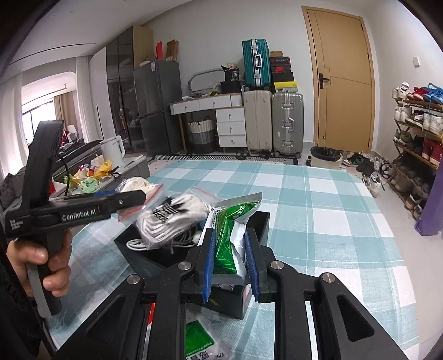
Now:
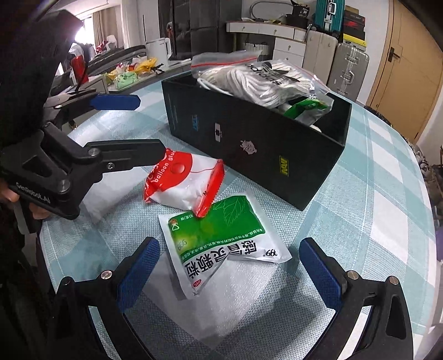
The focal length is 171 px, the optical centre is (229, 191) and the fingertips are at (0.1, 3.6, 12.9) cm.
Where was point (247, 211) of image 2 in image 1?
[199, 332]
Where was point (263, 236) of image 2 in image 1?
[213, 346]
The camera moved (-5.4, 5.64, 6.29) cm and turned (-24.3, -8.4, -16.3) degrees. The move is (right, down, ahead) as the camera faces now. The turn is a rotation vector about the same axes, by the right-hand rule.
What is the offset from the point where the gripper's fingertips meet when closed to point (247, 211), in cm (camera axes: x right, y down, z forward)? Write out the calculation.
Same point in image 1: (199, 332)
Lens distortion: too large to triangulate
Depth ≈ 12.6 cm
Right of the camera = (x - centre x) * depth / focal length = (247 - 229) * 12.6 / 171 = 1.3 cm
Down from the camera = (y - centre y) * depth / focal length = (211 - 191) * 12.6 / 171 = 1.5 cm
Offset = (right, down, depth) - fingertips = (1.3, 1.5, 12.6) - (0.1, 3.6, 12.9) = (1.2, -2.1, -0.3) cm
Would the fingertips close on that exact spot? no
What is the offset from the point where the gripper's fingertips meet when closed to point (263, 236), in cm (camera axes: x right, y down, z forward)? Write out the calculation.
Same point in image 1: (213, 346)
Lens distortion: too large to triangulate
Depth ≈ 11.2 cm
Right of the camera ≈ 2.3 cm
Down from the camera ≈ 3.1 cm
Offset = (right, down, depth) - fingertips = (2.3, 3.1, 11.2) - (0.1, 3.6, 12.9) = (2.2, -0.5, -1.7) cm
Would the fingertips close on that exact spot? maybe
